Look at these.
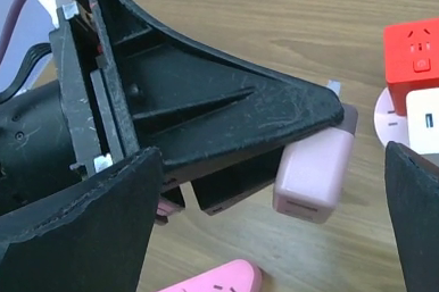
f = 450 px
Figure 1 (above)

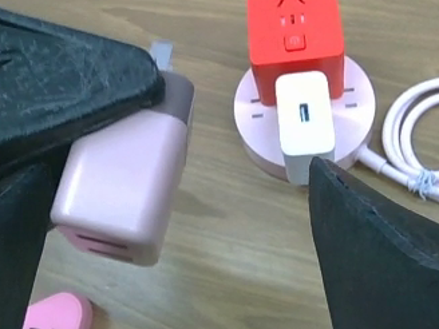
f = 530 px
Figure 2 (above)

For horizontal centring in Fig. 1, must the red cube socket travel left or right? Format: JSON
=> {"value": "left"}
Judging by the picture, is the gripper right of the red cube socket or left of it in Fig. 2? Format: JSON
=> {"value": "left"}
